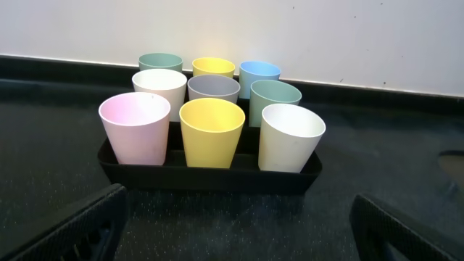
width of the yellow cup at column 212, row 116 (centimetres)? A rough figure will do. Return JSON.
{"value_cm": 7}
